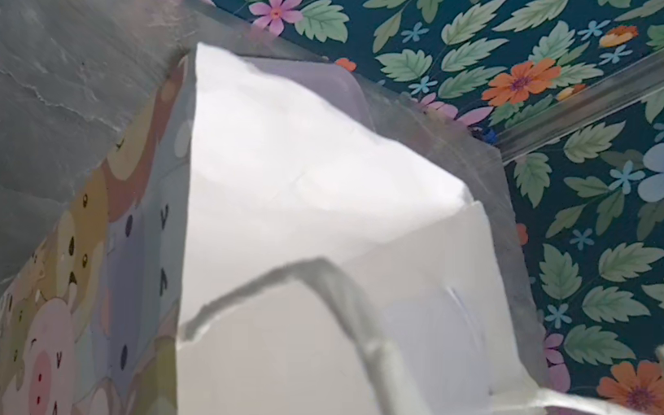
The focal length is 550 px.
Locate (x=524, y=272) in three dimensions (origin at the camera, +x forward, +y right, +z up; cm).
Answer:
(86.8, 24.9, -9.2)

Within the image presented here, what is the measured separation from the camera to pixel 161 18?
0.521 m

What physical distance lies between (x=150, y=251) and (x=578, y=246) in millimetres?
863

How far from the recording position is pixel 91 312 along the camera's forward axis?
0.465 ft

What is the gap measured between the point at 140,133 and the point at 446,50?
67.1cm

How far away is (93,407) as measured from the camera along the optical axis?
125 mm

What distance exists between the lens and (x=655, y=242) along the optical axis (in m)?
0.849

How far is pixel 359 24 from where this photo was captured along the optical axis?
0.698 m

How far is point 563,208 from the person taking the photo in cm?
93.0

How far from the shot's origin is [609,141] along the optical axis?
3.000ft

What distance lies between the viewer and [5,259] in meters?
0.325

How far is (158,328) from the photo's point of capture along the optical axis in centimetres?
10.9

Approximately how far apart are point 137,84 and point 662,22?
0.644 metres

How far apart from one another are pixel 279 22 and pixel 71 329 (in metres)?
0.558

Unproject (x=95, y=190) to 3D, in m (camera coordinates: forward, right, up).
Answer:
(0.160, -0.073, 0.006)

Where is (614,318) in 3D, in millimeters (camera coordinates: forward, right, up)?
(855, 351, -146)
